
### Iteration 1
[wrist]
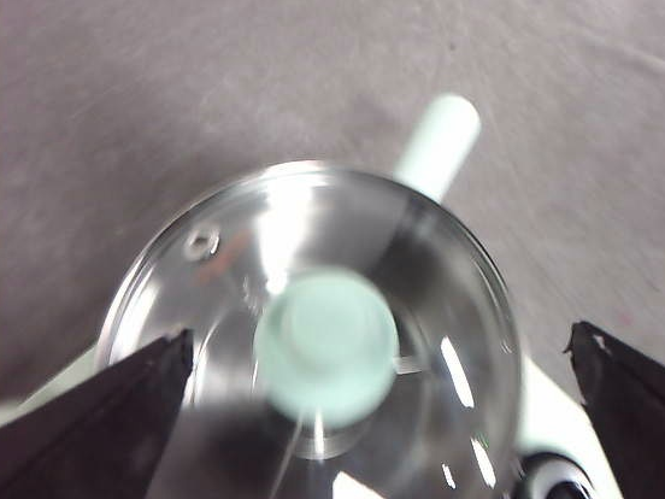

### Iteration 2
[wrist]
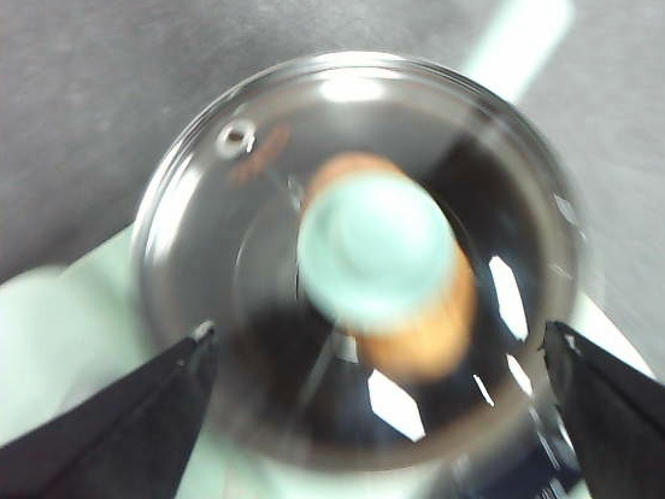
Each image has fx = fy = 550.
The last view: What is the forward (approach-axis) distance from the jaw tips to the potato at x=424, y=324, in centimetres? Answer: 6.8
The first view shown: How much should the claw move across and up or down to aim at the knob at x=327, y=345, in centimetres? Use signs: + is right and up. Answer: -1.8, -2.7
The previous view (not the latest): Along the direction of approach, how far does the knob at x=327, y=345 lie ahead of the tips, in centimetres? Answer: 3.8
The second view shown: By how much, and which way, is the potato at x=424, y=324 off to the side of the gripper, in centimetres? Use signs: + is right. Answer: +1.4
